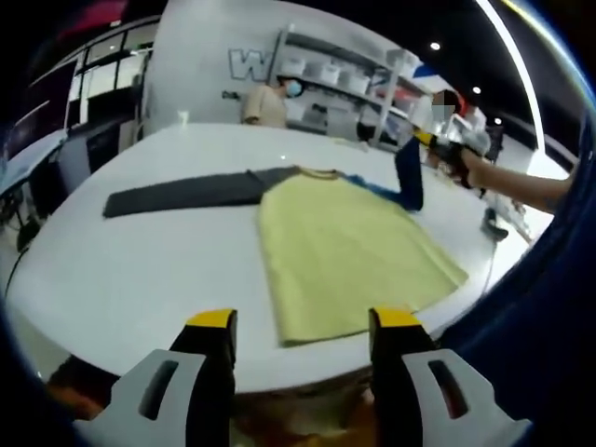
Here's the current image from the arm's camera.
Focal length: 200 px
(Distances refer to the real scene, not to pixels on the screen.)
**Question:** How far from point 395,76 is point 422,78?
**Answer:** My estimate is 1.51 m.

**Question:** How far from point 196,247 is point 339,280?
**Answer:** My estimate is 0.19 m.

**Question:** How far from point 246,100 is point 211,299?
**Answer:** My estimate is 1.58 m.

